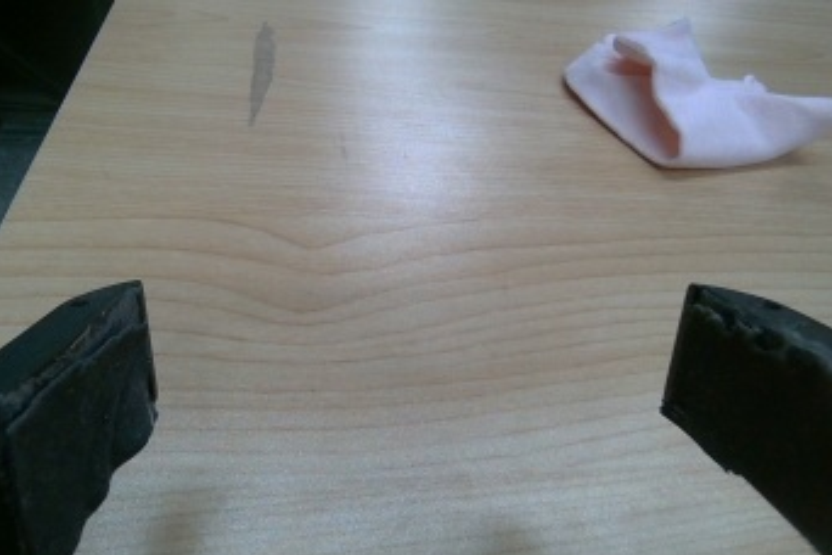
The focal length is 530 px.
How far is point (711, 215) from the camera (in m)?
0.195
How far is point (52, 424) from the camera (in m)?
0.062
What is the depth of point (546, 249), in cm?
17.4
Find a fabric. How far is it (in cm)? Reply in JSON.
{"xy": [696, 120], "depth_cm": 20.8}
